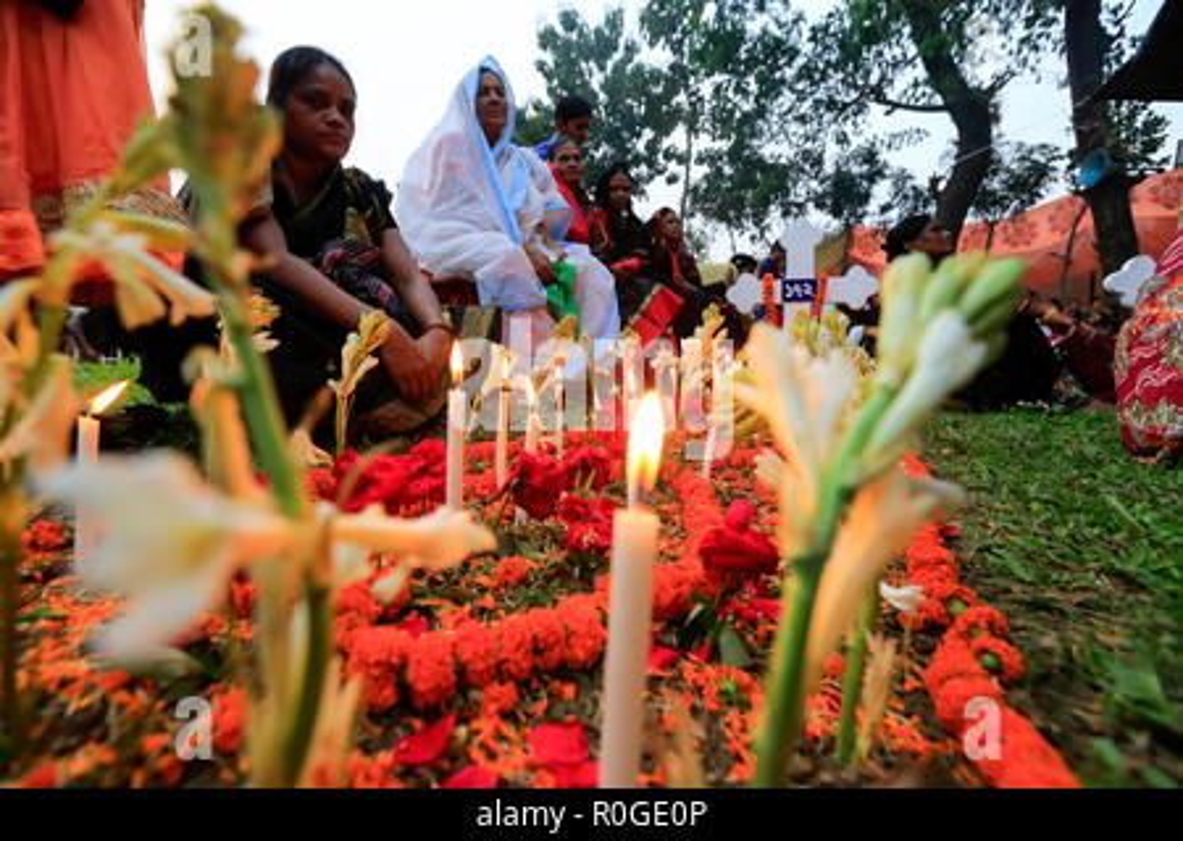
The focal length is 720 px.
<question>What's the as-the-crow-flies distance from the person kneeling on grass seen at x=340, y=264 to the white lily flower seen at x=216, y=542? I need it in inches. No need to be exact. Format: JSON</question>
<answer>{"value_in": 49}</answer>
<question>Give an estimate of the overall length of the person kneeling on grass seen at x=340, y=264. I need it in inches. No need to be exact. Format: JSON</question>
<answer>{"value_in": 28}</answer>
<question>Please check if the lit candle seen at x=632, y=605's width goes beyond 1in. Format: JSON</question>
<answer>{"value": false}</answer>
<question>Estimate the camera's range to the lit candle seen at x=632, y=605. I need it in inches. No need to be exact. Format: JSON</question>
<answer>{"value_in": 12}</answer>
